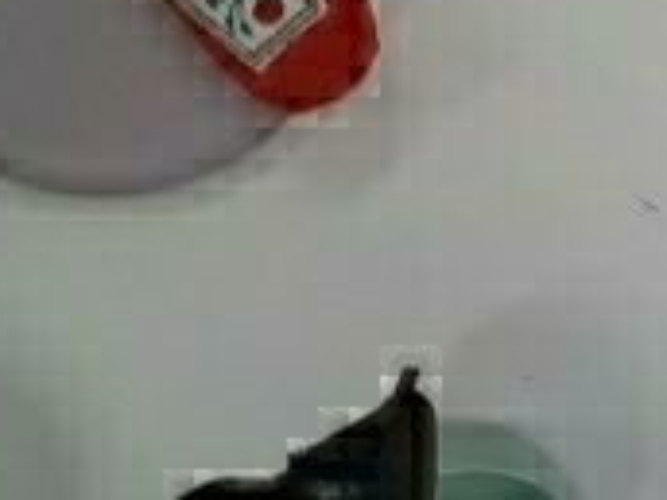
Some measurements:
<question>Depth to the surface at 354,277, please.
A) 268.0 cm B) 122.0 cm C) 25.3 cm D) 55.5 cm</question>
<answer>D</answer>
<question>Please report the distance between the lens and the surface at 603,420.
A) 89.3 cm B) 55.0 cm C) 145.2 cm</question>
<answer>B</answer>
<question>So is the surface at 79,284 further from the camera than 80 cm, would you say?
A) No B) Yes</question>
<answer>A</answer>
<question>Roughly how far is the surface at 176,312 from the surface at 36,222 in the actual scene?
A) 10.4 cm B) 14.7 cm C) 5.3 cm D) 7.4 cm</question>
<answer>D</answer>
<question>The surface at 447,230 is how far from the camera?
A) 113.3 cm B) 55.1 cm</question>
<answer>B</answer>
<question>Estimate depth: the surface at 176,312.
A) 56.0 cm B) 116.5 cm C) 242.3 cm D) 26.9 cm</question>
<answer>A</answer>
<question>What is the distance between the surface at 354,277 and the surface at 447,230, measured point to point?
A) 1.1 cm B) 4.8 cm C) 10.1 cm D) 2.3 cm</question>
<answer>B</answer>
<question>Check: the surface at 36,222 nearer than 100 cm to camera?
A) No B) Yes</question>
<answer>B</answer>
